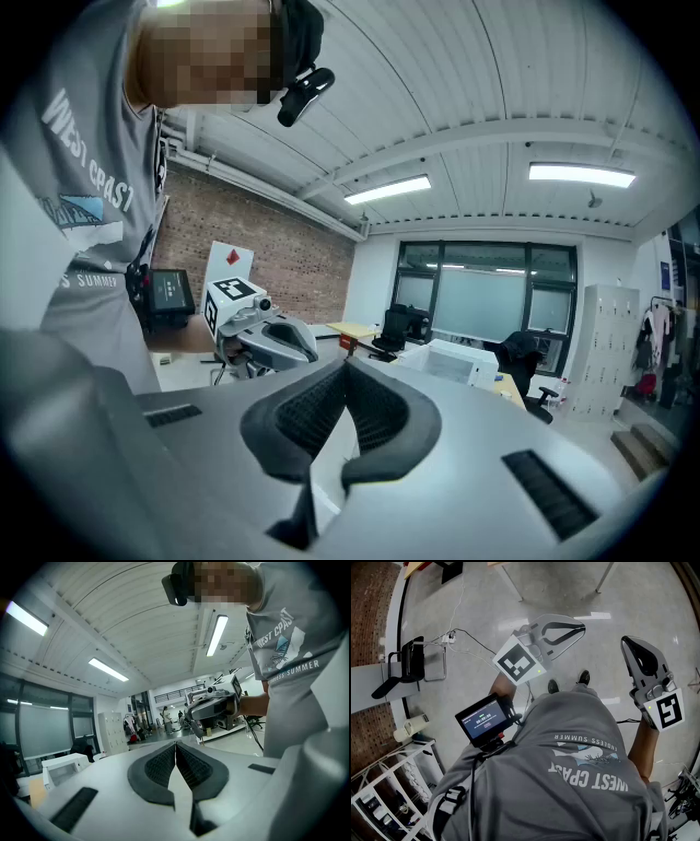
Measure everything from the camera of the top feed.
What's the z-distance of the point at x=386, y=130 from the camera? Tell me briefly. 133 centimeters.
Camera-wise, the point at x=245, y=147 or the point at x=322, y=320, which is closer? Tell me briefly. Looks like the point at x=245, y=147.
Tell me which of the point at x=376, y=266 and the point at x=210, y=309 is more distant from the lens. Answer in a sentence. I think the point at x=376, y=266.
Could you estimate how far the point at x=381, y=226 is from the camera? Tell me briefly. About 377 centimeters.
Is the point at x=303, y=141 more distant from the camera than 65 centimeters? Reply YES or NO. YES.
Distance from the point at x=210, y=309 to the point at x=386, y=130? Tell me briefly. Just about 201 centimeters.
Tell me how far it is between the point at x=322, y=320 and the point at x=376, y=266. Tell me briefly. Just about 179 centimeters.
